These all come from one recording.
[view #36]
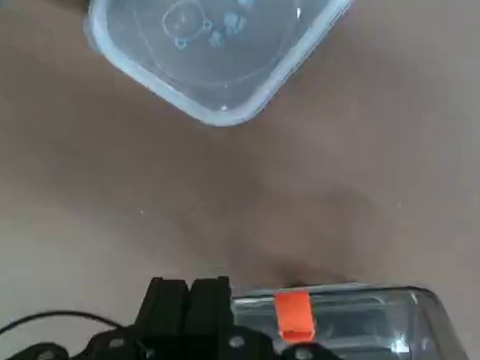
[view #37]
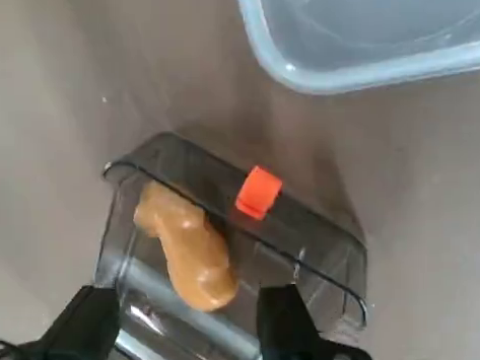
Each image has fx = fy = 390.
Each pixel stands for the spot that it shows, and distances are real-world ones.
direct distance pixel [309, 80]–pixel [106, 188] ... 0.146 m
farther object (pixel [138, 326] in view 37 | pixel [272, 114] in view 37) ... pixel [138, 326] in view 37
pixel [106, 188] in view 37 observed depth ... 0.247 m
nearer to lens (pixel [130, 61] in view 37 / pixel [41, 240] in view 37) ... pixel [130, 61] in view 37
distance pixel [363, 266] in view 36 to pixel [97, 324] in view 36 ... 0.260 m
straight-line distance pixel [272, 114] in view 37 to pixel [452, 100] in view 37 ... 0.073 m
